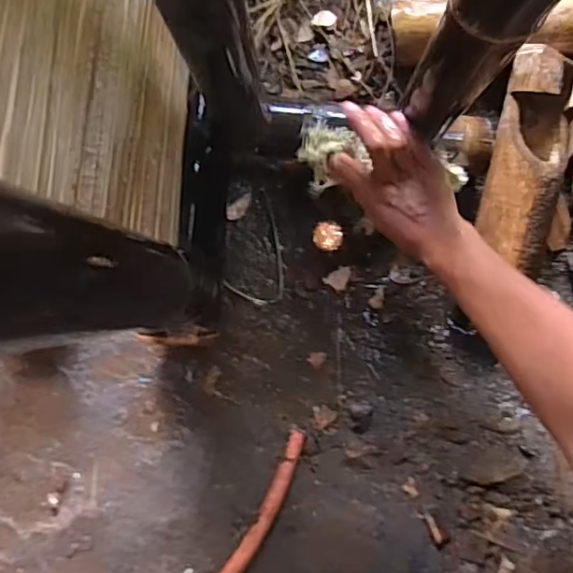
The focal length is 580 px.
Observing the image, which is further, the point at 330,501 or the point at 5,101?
the point at 330,501

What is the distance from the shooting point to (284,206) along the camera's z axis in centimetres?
69.1

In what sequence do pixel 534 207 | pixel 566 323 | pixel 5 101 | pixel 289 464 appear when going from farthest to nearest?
pixel 289 464 → pixel 534 207 → pixel 566 323 → pixel 5 101

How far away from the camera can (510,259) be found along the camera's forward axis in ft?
1.950

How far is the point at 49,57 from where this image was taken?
0.294m

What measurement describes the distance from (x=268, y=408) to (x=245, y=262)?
16.2 cm

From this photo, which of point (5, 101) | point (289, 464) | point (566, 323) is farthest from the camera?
point (289, 464)

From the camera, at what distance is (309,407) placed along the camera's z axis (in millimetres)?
674

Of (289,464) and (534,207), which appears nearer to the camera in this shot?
(534,207)

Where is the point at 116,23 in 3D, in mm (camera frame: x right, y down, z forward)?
(-107, -167, 370)

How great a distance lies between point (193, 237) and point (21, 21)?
36.6 centimetres

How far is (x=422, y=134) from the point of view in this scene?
0.507 m

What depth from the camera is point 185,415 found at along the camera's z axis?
2.249 ft

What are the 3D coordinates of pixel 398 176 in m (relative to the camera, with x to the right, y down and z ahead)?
(0.106, -0.104, 0.534)

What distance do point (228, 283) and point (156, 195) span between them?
202mm

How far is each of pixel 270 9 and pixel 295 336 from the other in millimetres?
403

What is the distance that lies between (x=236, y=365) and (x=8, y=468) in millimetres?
240

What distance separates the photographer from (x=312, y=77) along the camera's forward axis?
27.79 inches

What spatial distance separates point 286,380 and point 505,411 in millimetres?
243

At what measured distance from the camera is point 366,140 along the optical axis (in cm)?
51.5

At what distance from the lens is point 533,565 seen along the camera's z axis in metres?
0.620

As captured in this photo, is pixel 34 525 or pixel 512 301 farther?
pixel 34 525

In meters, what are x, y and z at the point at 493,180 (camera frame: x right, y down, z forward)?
(0.228, -0.115, 0.611)
